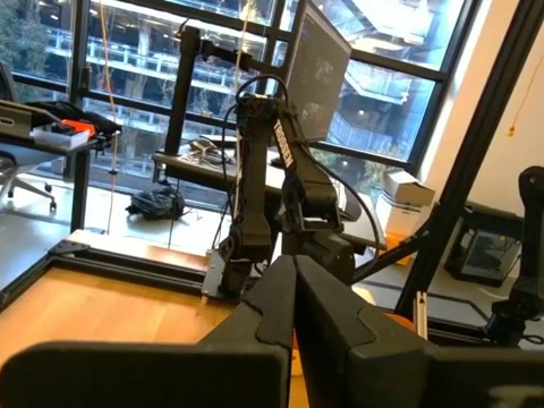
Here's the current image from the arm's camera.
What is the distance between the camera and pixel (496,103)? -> 25.0 in.
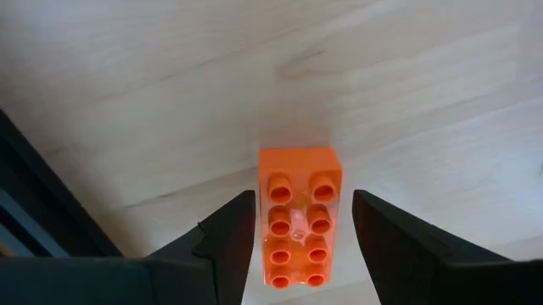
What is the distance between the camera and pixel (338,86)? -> 4.4 in.
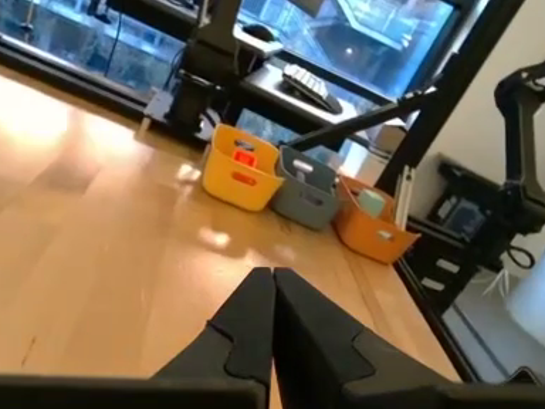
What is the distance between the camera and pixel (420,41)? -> 144.0 in.
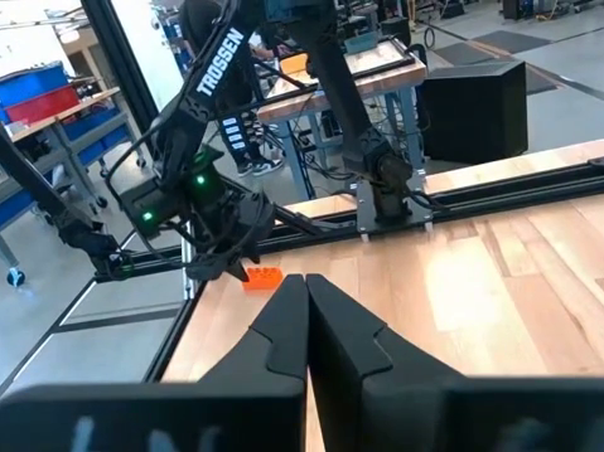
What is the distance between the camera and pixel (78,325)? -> 90.1 in.
